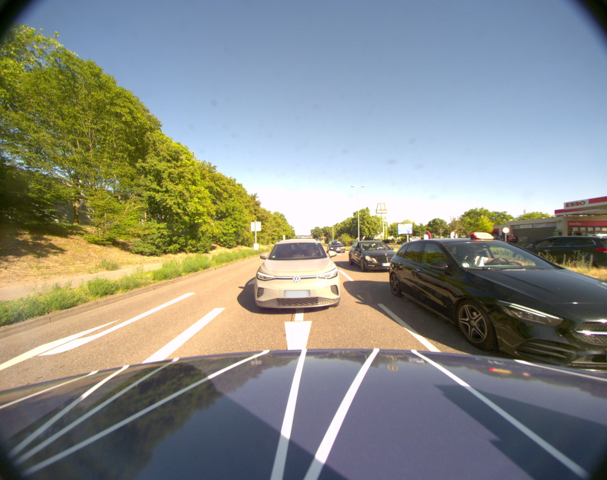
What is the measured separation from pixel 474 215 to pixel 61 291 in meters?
82.4

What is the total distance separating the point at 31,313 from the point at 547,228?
2274 inches

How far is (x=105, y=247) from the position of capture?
1316cm

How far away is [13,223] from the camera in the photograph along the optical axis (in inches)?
433

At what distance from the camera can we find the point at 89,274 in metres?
9.55

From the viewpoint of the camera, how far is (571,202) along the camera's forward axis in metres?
27.8

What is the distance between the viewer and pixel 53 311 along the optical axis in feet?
15.3

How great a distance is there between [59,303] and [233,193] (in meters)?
27.6

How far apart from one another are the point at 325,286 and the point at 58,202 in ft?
49.2

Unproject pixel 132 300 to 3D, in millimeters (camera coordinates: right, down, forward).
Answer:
(-5385, 1823, 6683)

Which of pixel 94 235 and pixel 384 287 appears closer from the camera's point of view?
pixel 384 287

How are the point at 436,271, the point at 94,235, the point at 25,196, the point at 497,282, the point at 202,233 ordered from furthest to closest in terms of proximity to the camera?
the point at 202,233
the point at 94,235
the point at 25,196
the point at 436,271
the point at 497,282

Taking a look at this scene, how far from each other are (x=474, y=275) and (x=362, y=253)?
631 cm

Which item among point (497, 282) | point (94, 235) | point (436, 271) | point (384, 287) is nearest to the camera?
point (497, 282)

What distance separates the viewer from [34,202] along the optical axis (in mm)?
10188

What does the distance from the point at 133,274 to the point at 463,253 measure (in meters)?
12.9

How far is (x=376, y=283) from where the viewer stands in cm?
797

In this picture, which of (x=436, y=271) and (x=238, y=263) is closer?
(x=436, y=271)

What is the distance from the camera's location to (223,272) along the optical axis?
40.8 feet

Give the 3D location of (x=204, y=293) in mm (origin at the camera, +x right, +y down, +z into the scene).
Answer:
(-3491, 1761, 7436)

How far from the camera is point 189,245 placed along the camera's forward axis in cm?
1913

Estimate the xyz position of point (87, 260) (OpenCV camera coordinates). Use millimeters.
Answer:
(-11262, 955, 11066)

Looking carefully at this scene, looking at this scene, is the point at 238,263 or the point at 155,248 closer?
the point at 155,248
